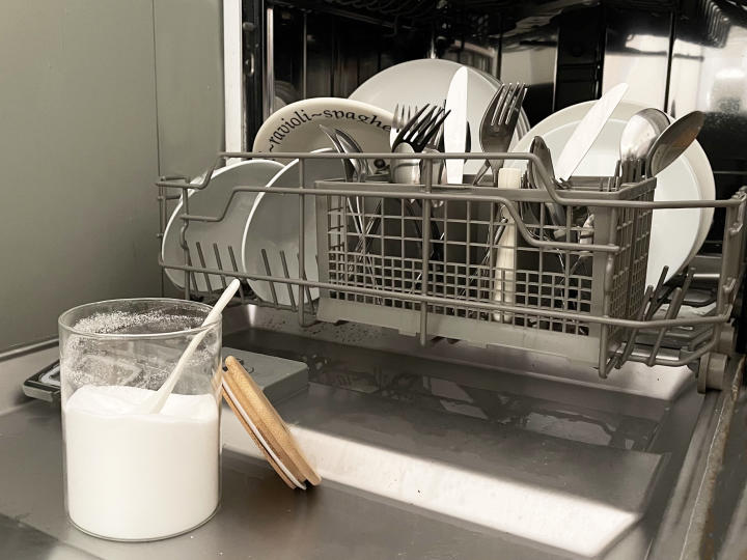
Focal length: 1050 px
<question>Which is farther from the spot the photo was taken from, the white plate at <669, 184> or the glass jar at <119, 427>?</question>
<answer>The white plate is further.</answer>
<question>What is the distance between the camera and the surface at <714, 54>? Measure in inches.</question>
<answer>Roughly 38.9 inches from the viewpoint.</answer>
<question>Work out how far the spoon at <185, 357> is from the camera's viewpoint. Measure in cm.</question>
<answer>Its depth is about 64.4 centimetres.</answer>
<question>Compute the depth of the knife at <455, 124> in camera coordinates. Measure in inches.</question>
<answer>Depth: 32.4 inches.</answer>
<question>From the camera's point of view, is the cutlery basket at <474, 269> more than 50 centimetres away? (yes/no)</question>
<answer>Yes</answer>
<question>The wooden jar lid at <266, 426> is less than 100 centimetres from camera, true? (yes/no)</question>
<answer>Yes</answer>
